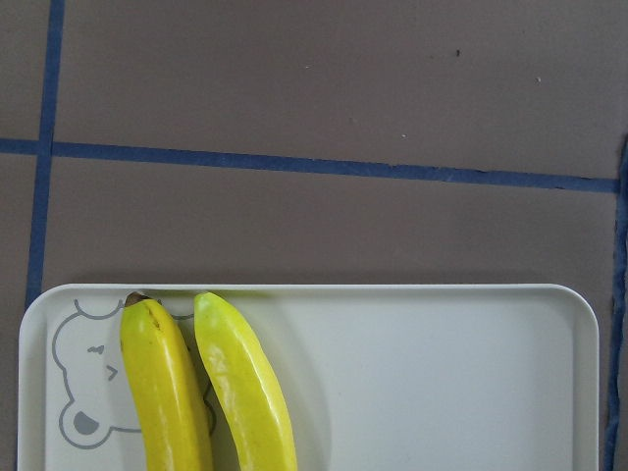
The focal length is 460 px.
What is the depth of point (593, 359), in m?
0.31
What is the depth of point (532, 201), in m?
0.32
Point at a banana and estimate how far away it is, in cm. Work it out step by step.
Location: (245, 383)
Edges: (216, 393), (274, 373)
Size in the image = sqrt((274 - 216)^2 + (393 - 373)^2) = 61 px
True size: about 3.7 cm
Distance from the camera = focal length * true size / size in the image = 460 * 3.7 / 61 = 27.9 cm
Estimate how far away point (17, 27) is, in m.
0.31
